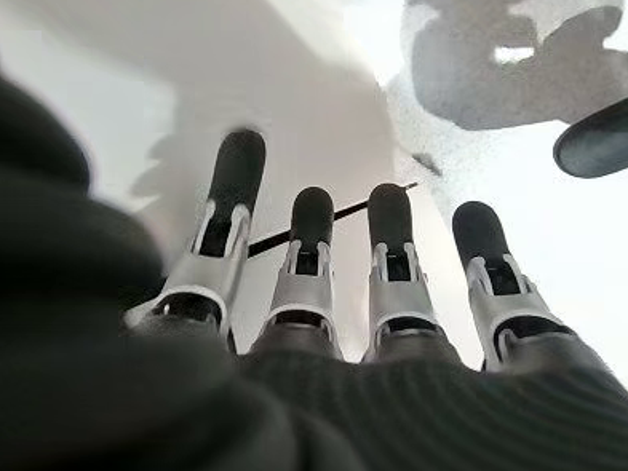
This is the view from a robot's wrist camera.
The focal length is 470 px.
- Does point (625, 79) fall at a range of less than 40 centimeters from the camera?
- No.
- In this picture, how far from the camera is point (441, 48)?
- 53.0 centimeters.
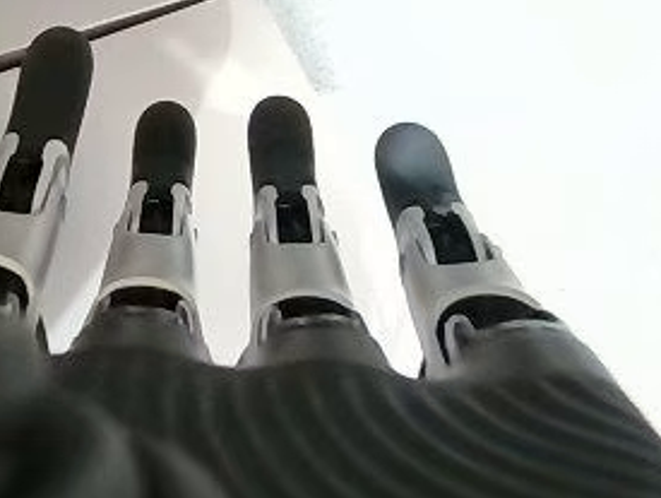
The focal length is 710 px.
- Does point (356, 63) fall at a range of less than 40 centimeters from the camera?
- No.
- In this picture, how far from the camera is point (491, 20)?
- 56.6 centimeters.
